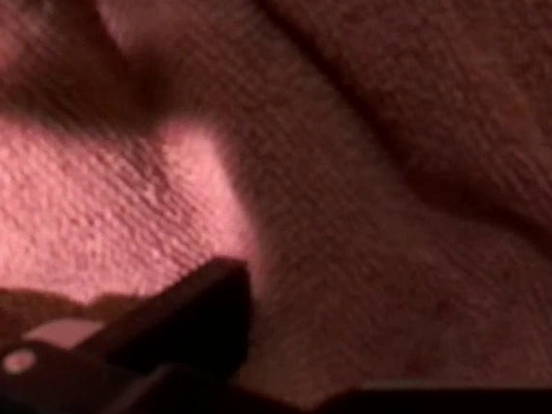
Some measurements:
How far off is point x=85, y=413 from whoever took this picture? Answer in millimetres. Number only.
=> 91
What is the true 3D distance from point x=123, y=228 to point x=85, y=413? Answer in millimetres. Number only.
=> 43
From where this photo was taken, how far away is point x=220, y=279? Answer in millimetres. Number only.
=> 125
